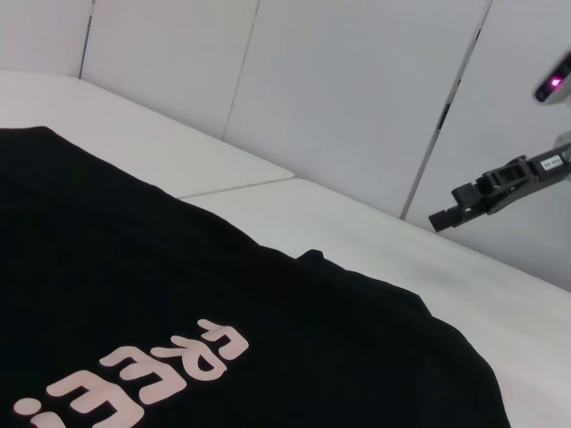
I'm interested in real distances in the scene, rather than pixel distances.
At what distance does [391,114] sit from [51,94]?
58.3 centimetres

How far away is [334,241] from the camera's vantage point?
2.287 feet

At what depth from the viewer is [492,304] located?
64.8 centimetres

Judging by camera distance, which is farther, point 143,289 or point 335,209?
point 335,209

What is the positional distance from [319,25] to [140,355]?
0.69m

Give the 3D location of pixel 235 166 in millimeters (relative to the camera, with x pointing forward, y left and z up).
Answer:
(889, 71, 84)

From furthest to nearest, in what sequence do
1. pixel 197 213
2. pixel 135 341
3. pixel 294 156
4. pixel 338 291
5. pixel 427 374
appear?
pixel 294 156
pixel 197 213
pixel 338 291
pixel 427 374
pixel 135 341

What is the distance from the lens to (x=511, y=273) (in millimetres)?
791

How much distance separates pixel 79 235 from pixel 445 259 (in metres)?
0.49

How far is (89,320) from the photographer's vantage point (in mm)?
384

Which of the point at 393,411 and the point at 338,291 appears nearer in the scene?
the point at 393,411

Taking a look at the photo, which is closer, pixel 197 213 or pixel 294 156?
pixel 197 213

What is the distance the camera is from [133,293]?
0.43m

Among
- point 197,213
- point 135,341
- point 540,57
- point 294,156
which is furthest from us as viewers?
point 294,156

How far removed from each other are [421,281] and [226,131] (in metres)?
0.52

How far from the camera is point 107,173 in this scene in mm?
665

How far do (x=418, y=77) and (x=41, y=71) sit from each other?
722 mm

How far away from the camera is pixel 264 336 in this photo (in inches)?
16.87

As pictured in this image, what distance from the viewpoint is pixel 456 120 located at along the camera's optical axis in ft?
2.71

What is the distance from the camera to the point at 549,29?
748 mm

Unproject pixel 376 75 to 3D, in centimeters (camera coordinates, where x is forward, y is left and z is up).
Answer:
(86.9, -15.5, 22.7)

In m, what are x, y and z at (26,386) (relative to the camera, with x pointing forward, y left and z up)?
(0.309, 0.142, -0.096)

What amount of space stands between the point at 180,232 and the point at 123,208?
70mm
